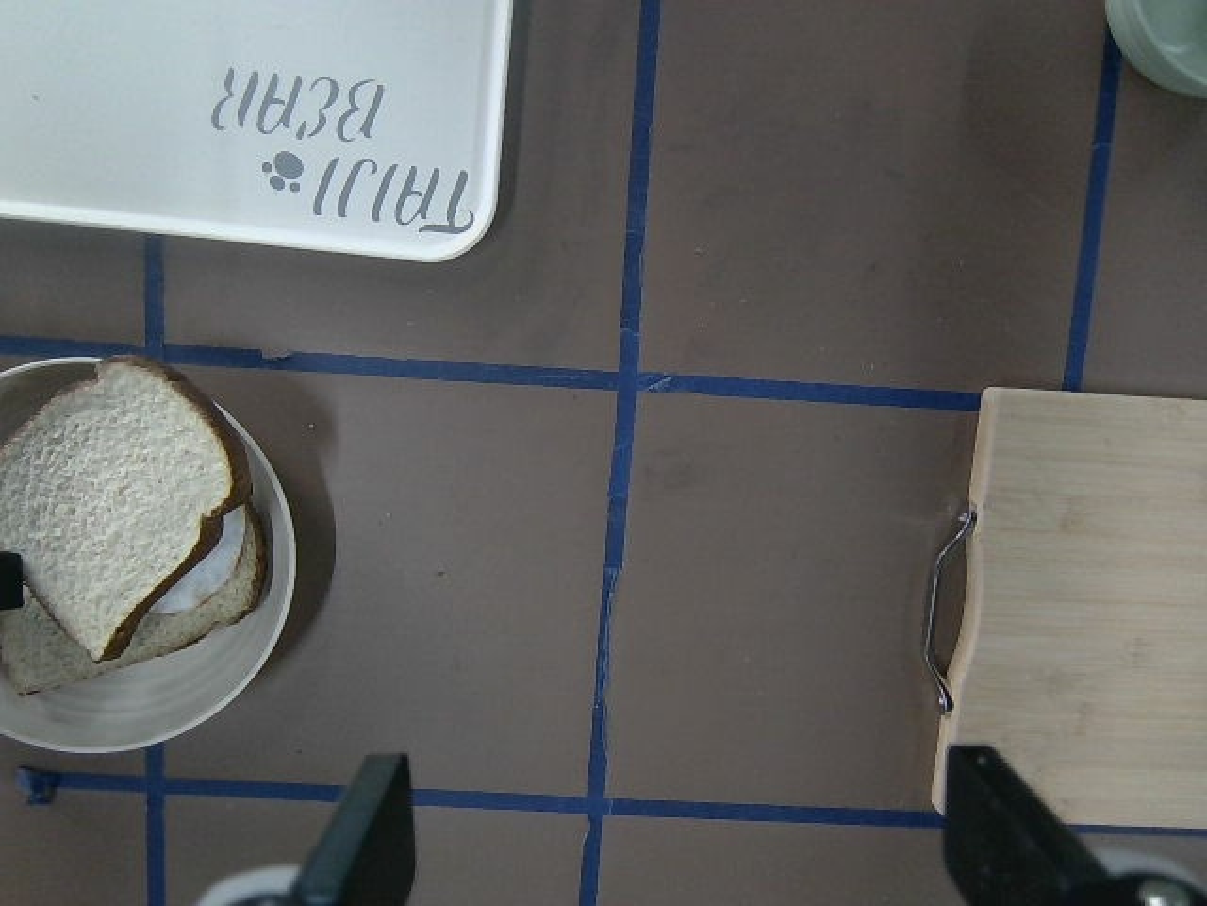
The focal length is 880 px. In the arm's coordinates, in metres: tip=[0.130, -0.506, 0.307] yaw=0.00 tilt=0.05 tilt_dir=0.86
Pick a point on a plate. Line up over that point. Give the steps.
Plate: at (170, 704)
Going straight down, the gripper lands at: (614, 516)
Offset right in the picture ≈ -0.238 m
Offset up in the picture ≈ -0.092 m
Picture right, in the arm's axes = (cos(yaw), sin(yaw)) = (cos(0.00), sin(0.00)) = (1.000, 0.000)
Picture up, in the arm's axes = (-sin(yaw), cos(yaw)) = (0.000, 1.000)
Move = offset right × picture right + offset up × picture up = -0.238 × (1.000, 0.000) + (-0.092) × (0.000, 1.000) = (-0.238, -0.092) m
Target = tip + move = (0.130, -0.506) + (-0.238, -0.092) = (-0.108, -0.598) m
Length of the move = √((-0.238)² + (-0.092)²) = 0.255 m
Already lined up (within 0.02 m)? 0.255 ≥ 0.02, so no
